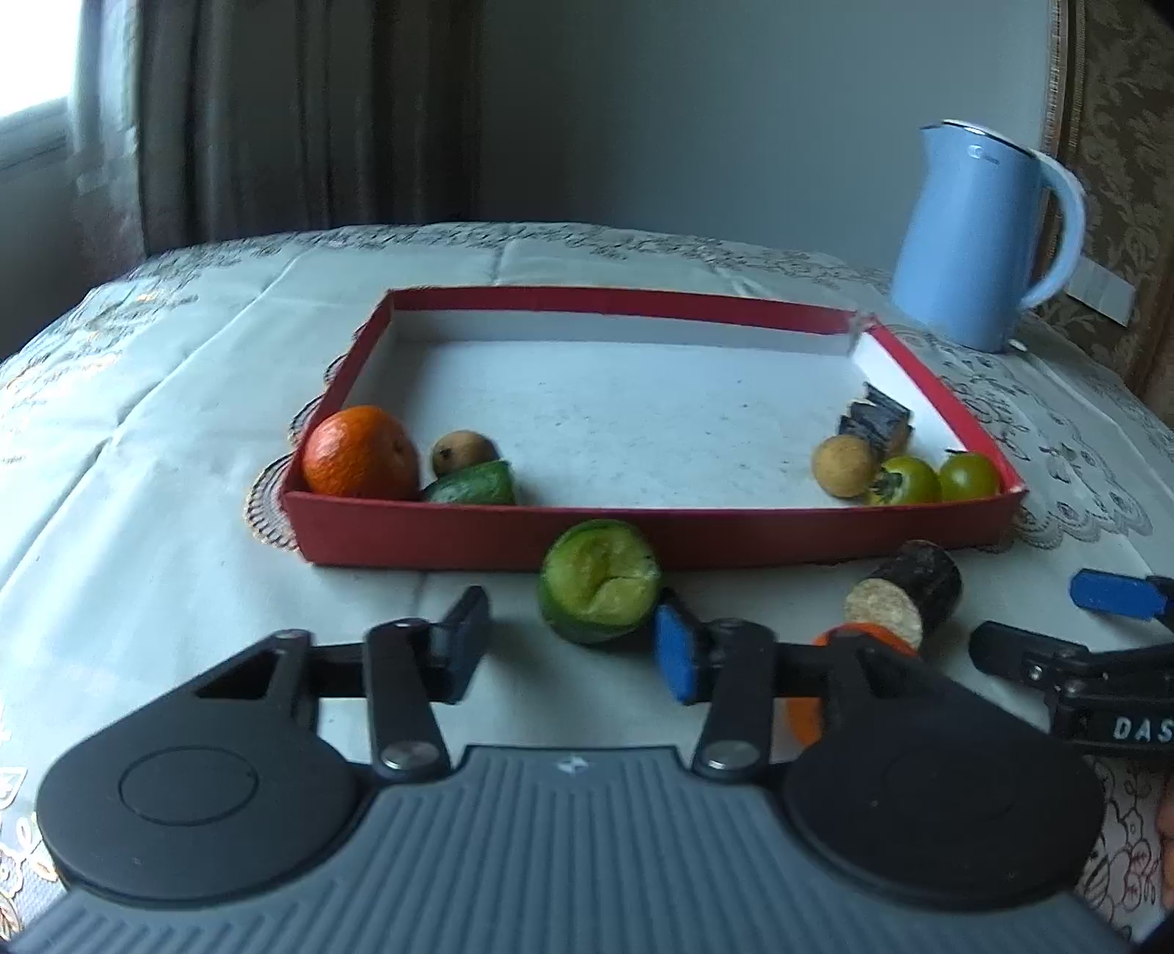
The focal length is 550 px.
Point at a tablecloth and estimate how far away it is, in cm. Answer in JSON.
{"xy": [147, 456], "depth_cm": 21.5}
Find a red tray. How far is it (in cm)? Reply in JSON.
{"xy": [469, 540], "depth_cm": 17.0}
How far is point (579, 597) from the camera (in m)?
0.14
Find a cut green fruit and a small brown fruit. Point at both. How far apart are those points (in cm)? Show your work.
Cut green fruit: at (597, 580), depth ≈ 14.5 cm
Small brown fruit: at (462, 453), depth ≈ 19.5 cm
Difference across the image ≈ 5.8 cm
Depth difference = 19.5 − 14.5 = 5.0 cm
Straight-line distance = √(difference across the image² + depth difference²) = √(5.8² + 5.0²) = 7.7 cm
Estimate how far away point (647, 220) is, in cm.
114.2
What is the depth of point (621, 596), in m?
0.14
